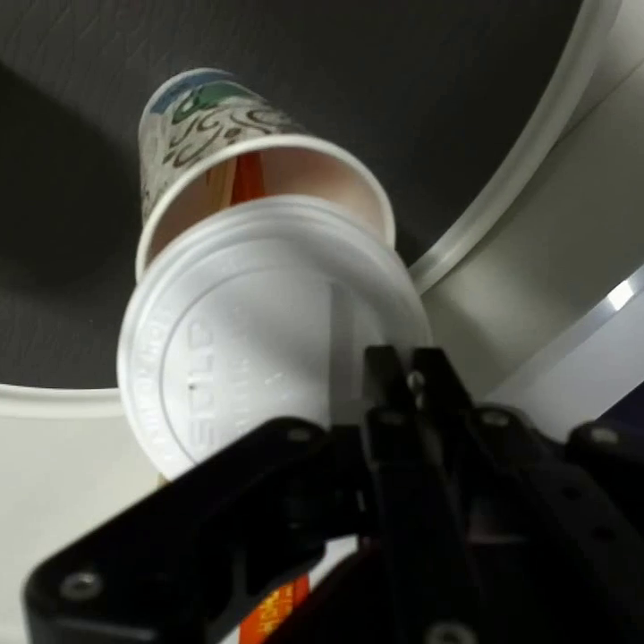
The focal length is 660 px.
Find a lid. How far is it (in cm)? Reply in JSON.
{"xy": [276, 289], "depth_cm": 17.1}
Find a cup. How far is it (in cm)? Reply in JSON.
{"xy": [209, 122], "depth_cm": 21.7}
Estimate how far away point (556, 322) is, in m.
0.349
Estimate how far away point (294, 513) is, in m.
0.121
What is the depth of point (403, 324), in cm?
17.8
